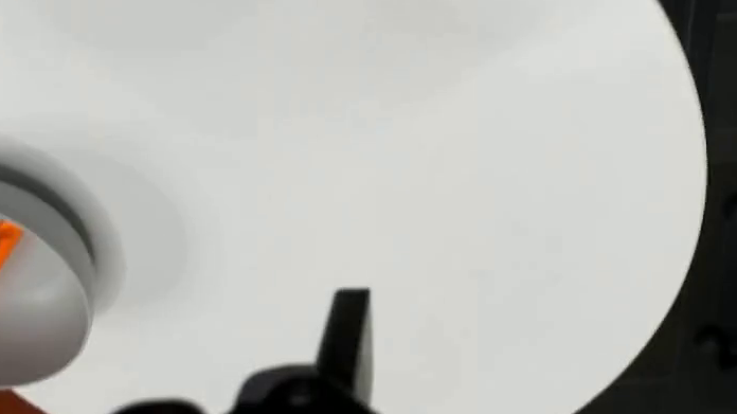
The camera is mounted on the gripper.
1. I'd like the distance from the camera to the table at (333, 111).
About 20.9 in.
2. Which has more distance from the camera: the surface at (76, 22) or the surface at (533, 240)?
The surface at (533, 240).
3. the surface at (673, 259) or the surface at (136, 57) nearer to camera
The surface at (136, 57).
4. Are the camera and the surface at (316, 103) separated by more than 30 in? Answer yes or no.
No.
